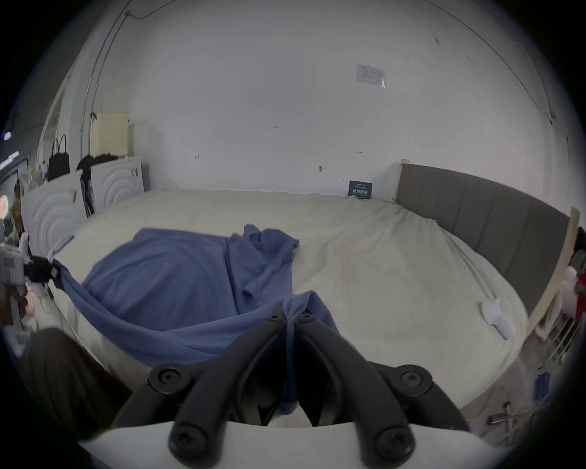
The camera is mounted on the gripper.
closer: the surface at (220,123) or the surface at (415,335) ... surface at (415,335)
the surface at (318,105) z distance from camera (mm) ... 981
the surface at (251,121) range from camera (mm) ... 1055
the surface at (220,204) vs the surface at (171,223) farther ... surface at (220,204)
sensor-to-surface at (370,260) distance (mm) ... 424
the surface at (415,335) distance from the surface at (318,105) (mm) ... 1316
